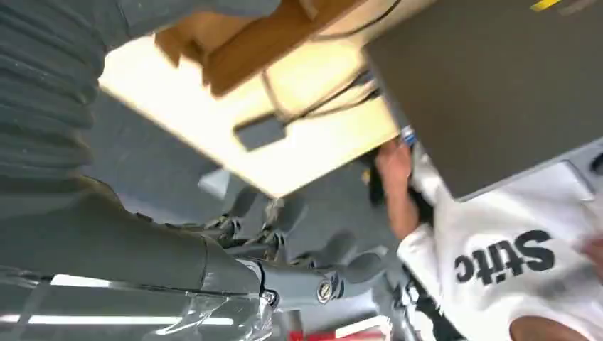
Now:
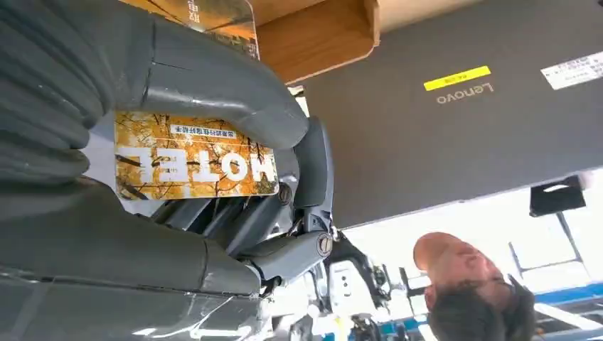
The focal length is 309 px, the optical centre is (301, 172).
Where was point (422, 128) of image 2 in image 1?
[553, 49]
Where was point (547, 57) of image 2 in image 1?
out of view
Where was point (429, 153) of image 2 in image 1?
[579, 70]
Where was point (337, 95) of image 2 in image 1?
[416, 58]
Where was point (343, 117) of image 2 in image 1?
[429, 76]
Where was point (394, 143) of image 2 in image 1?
[514, 78]
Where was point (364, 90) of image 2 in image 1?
[450, 42]
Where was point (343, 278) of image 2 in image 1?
out of view
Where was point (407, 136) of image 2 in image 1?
[531, 64]
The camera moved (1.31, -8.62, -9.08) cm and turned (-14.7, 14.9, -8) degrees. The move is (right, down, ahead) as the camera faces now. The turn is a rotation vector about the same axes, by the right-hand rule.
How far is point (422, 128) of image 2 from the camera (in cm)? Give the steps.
Match in image 1: (553, 49)
Lens distortion: small
Corrected for the turn = (553, 49) rotated by (14.7, -14.9, 8) degrees = (479, 8)
Disparity in y = 8 − 128 = -120 px
Pixels from centre = 8 − 172 = -164 px
Depth = (focal length × move down − pixels from centre × move ahead) ÷ disparity = (309 × (-8.62) − (-164) × (-9.08)) ÷ (-120) = (-2663.58 − 1489.12) ÷ (-120) = -4152.7 ÷ (-120) = 34.6 cm
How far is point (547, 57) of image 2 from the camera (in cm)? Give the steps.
Match in image 1: out of view, so can't triangulate
Depth ≈ 33.7 cm
